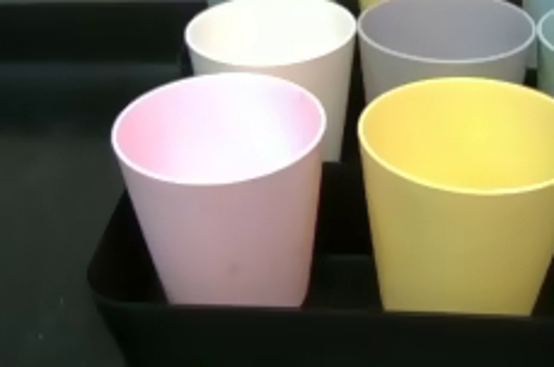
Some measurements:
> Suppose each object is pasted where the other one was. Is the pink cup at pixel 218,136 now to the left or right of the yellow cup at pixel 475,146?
right
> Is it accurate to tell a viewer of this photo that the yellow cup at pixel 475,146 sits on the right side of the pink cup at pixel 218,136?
yes
